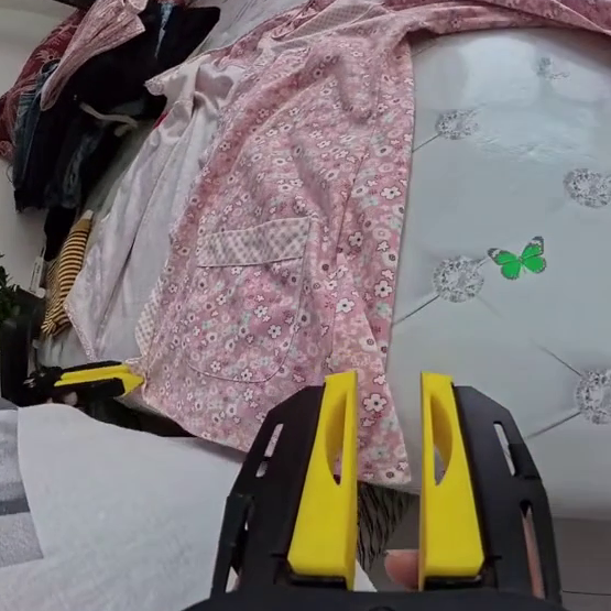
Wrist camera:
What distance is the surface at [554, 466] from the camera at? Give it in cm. About 10.6cm
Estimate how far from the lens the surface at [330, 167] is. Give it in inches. About 8.7in
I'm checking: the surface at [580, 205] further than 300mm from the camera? Nope
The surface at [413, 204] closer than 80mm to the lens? Nope
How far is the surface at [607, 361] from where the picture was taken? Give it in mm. About 101mm
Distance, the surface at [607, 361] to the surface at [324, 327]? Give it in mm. About 158mm
